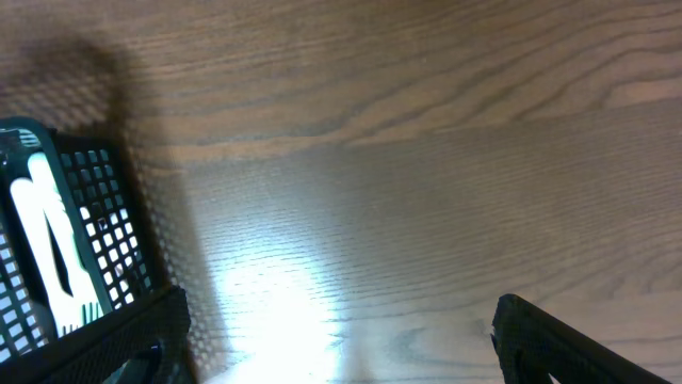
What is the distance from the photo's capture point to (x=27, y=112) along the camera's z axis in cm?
28.7

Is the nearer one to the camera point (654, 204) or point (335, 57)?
point (335, 57)

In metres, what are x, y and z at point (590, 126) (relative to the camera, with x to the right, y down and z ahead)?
(0.218, -0.055, 0.295)

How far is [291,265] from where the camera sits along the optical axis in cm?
31.5

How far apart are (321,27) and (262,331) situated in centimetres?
27.6

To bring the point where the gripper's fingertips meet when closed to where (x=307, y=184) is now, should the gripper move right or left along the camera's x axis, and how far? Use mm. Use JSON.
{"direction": "left", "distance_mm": 26}

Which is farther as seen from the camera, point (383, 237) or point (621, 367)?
point (383, 237)

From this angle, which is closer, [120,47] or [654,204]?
[120,47]

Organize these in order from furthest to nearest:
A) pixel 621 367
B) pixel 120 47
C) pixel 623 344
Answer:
pixel 623 344, pixel 120 47, pixel 621 367

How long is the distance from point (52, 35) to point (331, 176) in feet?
0.830

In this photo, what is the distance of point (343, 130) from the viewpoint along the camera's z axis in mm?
294

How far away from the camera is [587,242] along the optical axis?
314 millimetres

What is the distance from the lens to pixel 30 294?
29.9 centimetres

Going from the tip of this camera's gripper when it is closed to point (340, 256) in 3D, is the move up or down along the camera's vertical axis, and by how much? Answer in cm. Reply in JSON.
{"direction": "down", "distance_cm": 2.5}

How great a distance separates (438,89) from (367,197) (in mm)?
109

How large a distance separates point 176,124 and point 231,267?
0.440ft

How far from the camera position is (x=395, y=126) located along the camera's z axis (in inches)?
11.56

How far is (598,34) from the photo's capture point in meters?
0.282

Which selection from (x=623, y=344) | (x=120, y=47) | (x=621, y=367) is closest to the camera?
(x=621, y=367)

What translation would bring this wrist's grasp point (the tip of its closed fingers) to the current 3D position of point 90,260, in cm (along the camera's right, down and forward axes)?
(-15.9, 1.0, 12.5)

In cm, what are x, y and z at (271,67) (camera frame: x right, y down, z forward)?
(-5.5, -10.1, 28.4)

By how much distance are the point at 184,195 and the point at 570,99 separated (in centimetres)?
34.2

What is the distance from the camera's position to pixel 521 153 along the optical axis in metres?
0.299

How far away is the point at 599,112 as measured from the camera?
29.3 centimetres

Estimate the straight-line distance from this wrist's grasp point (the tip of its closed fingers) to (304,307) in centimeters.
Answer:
24.2

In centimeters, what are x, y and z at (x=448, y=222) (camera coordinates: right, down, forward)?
(9.9, 2.9, 31.0)

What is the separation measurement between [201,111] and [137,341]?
247 millimetres
